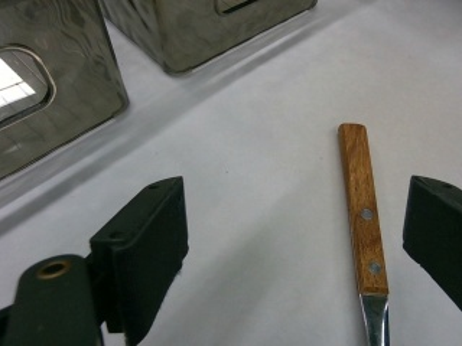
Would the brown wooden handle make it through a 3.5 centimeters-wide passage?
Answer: Yes
